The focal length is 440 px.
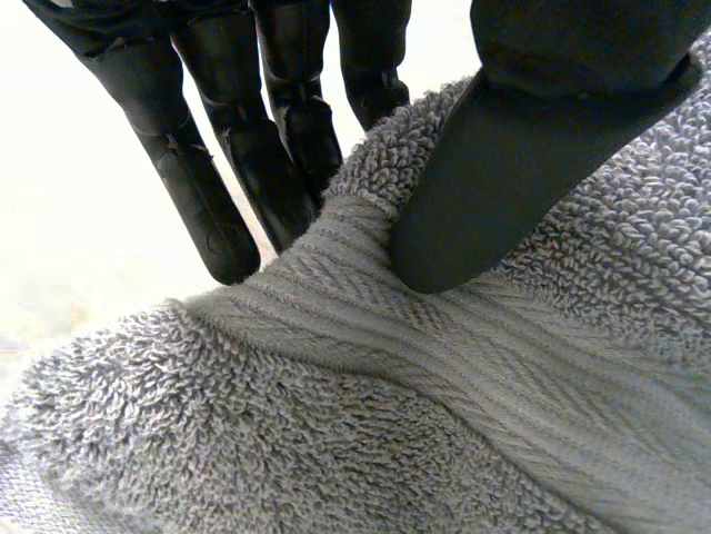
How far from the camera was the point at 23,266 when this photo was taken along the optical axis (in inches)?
23.12

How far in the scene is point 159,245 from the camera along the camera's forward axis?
0.654 m

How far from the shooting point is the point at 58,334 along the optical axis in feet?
1.930

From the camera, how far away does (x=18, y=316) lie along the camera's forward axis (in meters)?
0.575

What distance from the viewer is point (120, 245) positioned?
636 millimetres

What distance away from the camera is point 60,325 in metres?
0.592

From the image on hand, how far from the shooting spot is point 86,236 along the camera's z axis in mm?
623

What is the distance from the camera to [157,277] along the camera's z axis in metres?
0.647

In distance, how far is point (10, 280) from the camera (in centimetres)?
57.8
